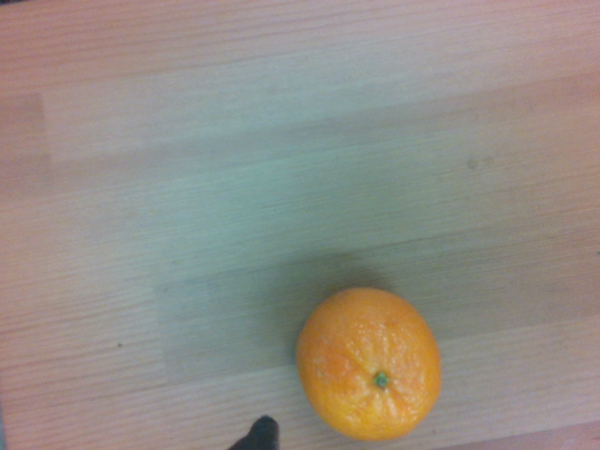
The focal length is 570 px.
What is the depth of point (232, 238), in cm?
22.4
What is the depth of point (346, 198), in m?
0.225
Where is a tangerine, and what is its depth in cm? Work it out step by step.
Pixel: (367, 355)
Opposite edges: (302, 386), (435, 342)
Span in pixels = √((435 − 302)² + (386 − 342)²) = 140 px
True span ≈ 4.8 cm
Depth = focal length × true span ÷ span in pixels = 570 × 4.8 ÷ 140 = 19.5 cm
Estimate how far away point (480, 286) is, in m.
0.226
